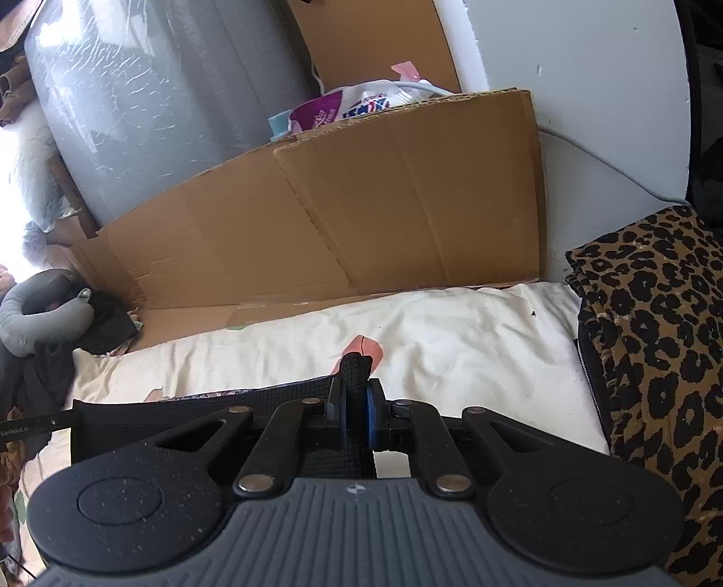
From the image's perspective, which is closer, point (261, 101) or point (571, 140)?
point (571, 140)

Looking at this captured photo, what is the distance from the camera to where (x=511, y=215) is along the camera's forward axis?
0.278m

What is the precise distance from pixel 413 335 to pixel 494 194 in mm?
151

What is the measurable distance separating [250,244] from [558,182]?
14.30 inches

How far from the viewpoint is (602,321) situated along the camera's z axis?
0.569 ft

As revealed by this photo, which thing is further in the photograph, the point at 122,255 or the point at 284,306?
the point at 122,255

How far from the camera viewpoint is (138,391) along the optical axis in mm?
405

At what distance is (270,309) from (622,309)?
16.60 inches

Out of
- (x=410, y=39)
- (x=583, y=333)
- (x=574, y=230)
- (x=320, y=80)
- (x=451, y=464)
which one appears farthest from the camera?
(x=320, y=80)

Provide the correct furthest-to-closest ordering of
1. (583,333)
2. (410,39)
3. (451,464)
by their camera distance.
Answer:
(410,39)
(583,333)
(451,464)

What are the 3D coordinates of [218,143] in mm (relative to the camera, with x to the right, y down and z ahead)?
(-194, -226, 403)

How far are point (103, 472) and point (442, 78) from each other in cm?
63.9

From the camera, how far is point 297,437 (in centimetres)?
7.4

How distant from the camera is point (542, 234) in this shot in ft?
0.966

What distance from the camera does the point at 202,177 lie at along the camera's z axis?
369mm

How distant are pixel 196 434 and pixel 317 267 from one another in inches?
13.45

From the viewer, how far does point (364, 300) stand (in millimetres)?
380

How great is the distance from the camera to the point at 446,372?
277mm

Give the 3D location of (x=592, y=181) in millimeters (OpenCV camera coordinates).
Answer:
(228, -121, 252)

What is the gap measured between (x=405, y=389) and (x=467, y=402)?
0.054m

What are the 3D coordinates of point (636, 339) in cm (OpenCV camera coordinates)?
(16.5, 2.0, 14.8)

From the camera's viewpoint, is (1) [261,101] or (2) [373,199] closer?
(2) [373,199]

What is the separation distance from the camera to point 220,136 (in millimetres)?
400
